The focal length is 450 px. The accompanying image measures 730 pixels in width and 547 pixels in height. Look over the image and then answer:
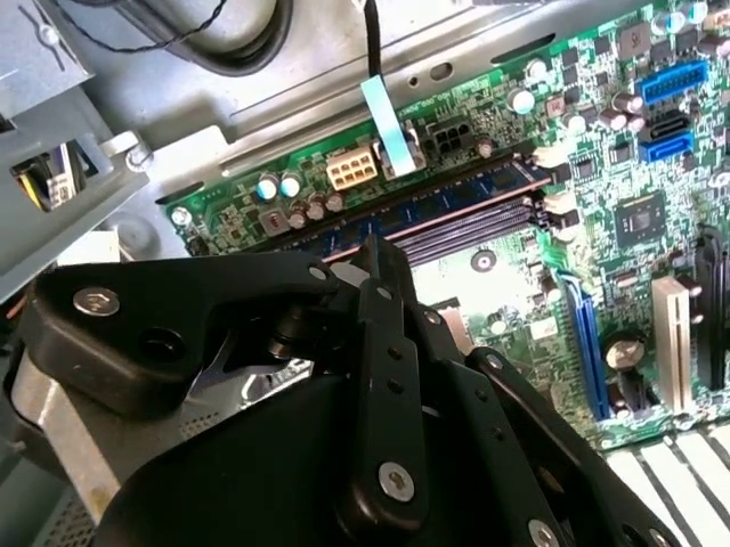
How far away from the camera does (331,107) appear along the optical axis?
0.606 feet

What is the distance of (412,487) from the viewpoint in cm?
6.3

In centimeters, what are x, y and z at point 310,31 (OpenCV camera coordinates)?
(-2.1, -9.4, 17.5)

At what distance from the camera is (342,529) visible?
60mm

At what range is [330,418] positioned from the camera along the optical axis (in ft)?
0.26

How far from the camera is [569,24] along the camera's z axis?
17.1 centimetres

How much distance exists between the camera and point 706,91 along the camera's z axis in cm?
17.5

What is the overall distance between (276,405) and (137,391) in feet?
0.07

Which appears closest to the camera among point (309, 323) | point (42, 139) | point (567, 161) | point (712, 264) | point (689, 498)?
point (309, 323)

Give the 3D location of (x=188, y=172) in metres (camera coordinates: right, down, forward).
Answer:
(-0.077, -0.044, 0.197)

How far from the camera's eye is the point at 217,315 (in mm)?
86

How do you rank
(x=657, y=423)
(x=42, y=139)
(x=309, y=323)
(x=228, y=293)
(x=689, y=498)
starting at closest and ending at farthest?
(x=228, y=293) < (x=309, y=323) < (x=42, y=139) < (x=689, y=498) < (x=657, y=423)

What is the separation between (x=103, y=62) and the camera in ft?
0.58

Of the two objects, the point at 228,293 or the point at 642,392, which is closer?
the point at 228,293

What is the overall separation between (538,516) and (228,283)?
6.9cm

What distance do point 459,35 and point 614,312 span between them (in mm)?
155

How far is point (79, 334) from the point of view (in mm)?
63

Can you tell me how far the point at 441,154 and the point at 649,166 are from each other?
91mm

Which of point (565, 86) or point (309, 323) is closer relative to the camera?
point (309, 323)

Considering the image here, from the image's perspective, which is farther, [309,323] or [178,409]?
[309,323]

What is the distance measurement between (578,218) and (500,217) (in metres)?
0.03

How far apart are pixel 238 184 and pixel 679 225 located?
0.652 feet

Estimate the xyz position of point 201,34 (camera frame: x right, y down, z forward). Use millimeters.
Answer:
(-64, -93, 175)
